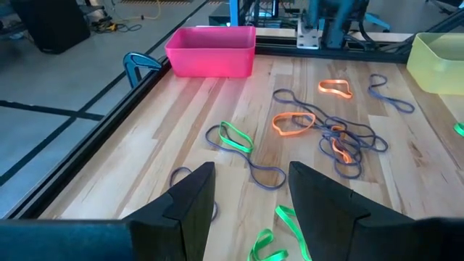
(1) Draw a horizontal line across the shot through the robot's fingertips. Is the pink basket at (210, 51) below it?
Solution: no
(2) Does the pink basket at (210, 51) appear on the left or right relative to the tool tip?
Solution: left
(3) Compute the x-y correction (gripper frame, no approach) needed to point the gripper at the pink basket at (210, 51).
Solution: left by 5.6cm / up by 4.7cm
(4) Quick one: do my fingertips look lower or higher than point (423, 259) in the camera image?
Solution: higher
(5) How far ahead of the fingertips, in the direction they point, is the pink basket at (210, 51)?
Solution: ~38.8cm
